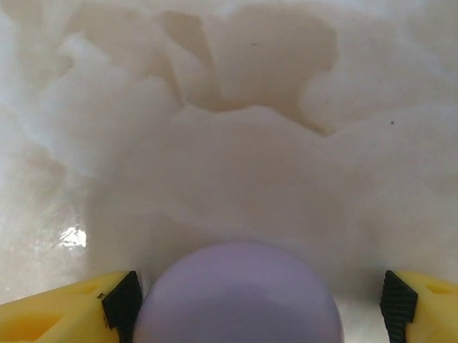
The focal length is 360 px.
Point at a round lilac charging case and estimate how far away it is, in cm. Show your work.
Position in the image: (237, 304)
Edges: (143, 305), (334, 305)
Apparent size = 334 - 143 = 191 px
Actual size: about 4.3 cm
Depth = focal length * actual size / apparent size = 360 * 4.3 / 191 = 8.1 cm
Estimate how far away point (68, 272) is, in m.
0.092
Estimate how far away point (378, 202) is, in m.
0.088
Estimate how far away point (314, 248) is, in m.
0.091
